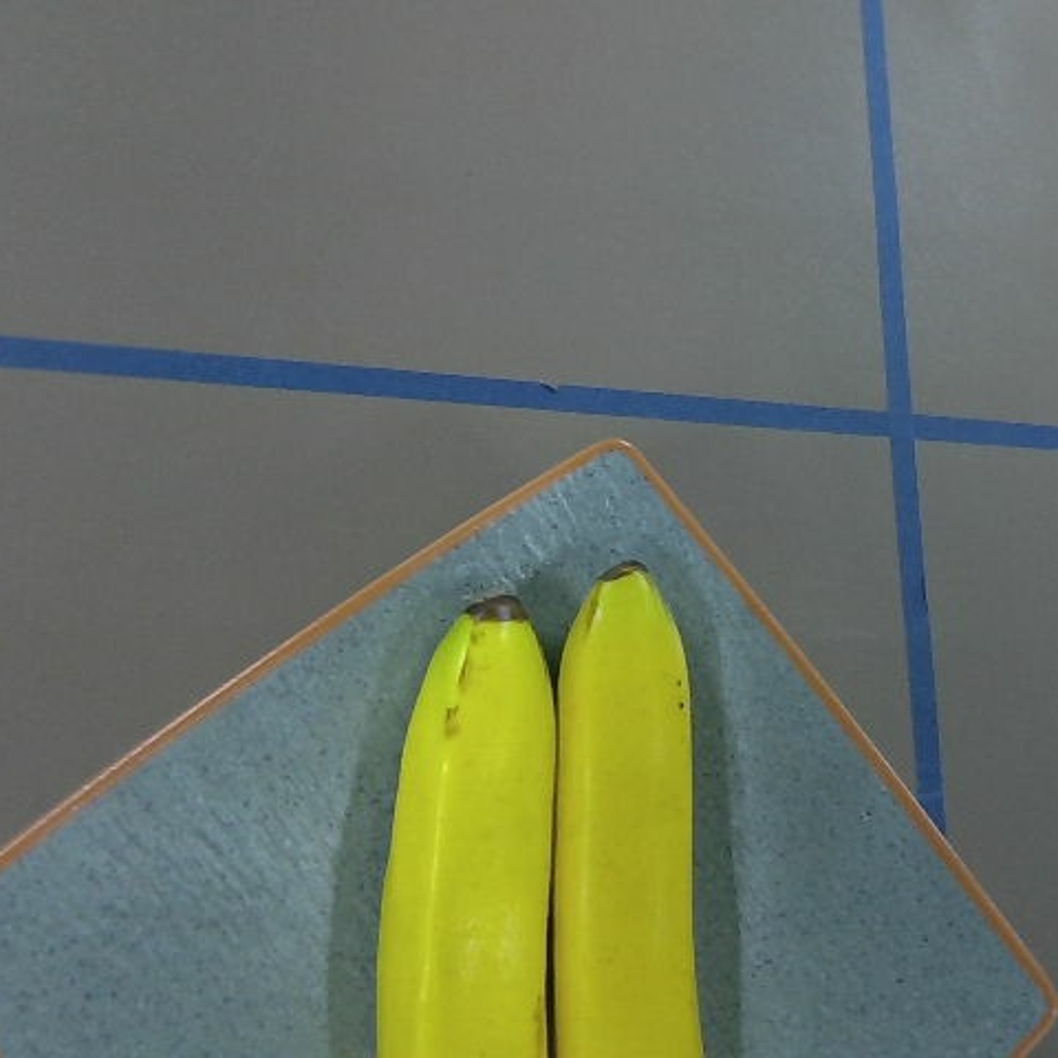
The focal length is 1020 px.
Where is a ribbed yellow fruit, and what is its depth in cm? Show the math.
Position in the image: (463, 937)
Endpoints: (393, 825), (549, 829)
Size in pixels = √((549 − 393)² + (829 − 825)²) = 156 px
Actual size ≈ 3.8 cm
Depth = focal length × actual size / size in pixels = 1020 × 3.8 / 156 = 24.8 cm
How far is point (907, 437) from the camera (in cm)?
39.6
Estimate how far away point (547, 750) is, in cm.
25.4
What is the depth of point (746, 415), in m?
0.379
